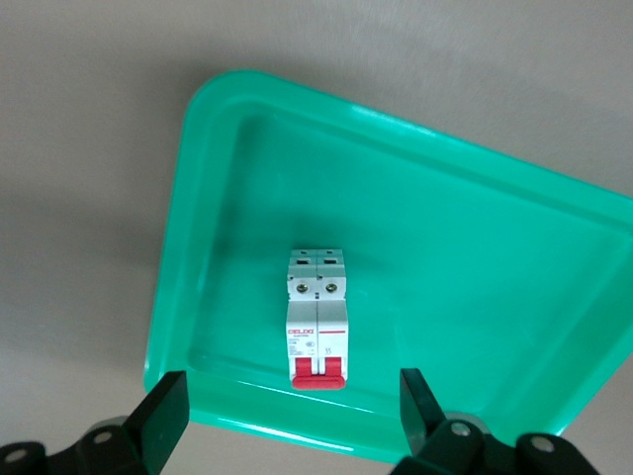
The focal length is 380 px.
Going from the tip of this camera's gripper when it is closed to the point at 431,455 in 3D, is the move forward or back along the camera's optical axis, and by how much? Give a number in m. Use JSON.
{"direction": "back", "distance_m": 0.071}

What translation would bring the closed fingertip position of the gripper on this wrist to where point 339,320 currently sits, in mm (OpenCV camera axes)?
(23, -13, 57)

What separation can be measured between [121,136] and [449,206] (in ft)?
0.706

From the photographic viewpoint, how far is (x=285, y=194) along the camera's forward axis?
252 millimetres

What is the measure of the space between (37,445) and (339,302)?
0.158 m

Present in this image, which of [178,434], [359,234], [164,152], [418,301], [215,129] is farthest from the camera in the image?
[418,301]

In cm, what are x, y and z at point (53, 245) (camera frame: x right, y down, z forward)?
(-18.8, 0.5, 26.9)

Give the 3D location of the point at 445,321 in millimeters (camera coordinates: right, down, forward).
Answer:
(98, 63, 295)

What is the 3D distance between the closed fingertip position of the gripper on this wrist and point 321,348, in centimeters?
6.2

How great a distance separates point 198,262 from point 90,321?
11.4 centimetres

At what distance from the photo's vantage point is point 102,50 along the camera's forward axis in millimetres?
216

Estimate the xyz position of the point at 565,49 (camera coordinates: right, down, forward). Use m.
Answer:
(0.140, -0.108, 0.216)

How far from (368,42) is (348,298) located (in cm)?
17.2

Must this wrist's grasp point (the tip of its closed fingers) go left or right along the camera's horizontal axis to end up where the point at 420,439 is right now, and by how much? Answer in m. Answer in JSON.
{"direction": "right", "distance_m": 0.043}

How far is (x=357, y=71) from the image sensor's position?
221mm

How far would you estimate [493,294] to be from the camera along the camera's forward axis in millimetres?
285

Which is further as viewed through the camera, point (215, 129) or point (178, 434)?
point (215, 129)

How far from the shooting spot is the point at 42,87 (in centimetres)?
22.4

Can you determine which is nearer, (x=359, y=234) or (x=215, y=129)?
(x=215, y=129)

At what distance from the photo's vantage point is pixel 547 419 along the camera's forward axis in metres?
0.306

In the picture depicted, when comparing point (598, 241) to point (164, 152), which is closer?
point (164, 152)

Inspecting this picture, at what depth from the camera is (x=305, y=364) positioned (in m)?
0.228

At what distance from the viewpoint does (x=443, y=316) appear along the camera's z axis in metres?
0.293

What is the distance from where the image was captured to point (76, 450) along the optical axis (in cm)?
10.0

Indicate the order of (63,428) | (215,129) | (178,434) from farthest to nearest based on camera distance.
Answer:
(63,428) → (215,129) → (178,434)

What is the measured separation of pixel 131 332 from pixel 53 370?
84 millimetres

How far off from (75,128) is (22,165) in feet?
0.154
